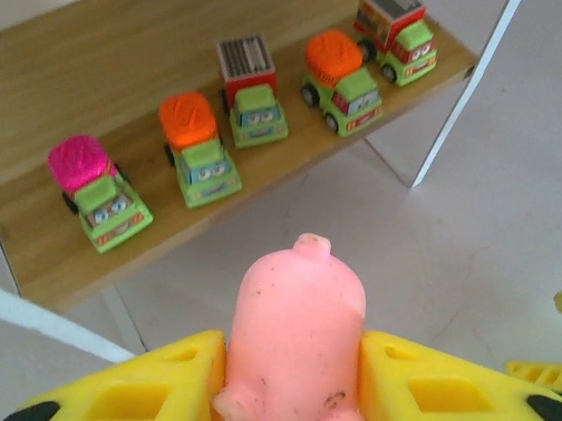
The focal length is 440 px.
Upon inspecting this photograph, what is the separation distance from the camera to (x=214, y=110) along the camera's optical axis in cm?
25.2

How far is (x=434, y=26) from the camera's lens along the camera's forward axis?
11.07 inches

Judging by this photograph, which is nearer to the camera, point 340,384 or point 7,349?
point 340,384

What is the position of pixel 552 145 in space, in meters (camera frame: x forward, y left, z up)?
(0.433, -0.273, 0.066)

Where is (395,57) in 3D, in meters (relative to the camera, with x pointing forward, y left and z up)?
(0.249, -0.066, 0.089)

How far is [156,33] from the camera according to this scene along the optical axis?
0.28 meters

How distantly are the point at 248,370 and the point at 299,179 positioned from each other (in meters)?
0.34

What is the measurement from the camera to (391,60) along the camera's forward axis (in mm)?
251

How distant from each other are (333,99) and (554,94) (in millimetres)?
358

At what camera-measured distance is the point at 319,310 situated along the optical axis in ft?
0.29

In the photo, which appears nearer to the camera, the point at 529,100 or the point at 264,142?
the point at 264,142

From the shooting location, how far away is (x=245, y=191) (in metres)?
0.23

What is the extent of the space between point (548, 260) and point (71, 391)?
41.2cm

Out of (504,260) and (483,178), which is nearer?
(504,260)

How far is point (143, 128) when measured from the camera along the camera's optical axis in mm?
249

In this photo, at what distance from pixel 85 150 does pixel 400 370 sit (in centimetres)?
18.0

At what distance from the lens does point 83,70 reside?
268mm

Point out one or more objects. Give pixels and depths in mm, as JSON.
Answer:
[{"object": "pink pig", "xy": [296, 309], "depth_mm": 87}]
